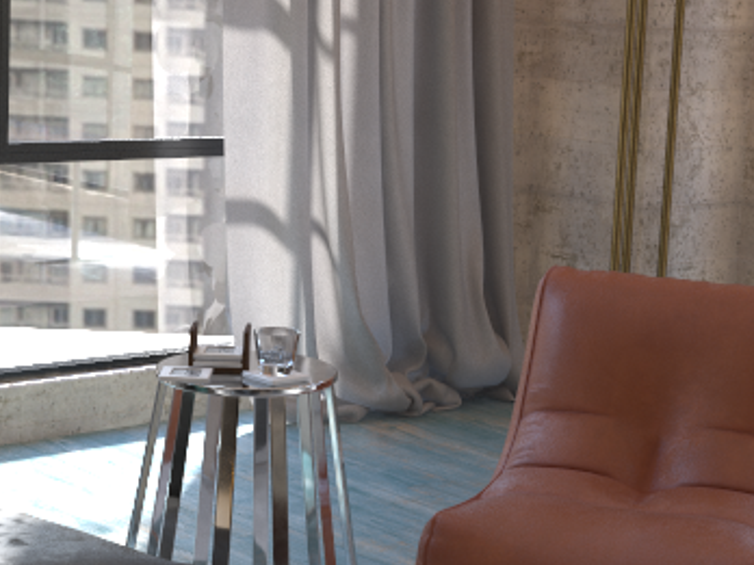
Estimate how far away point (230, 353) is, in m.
3.742
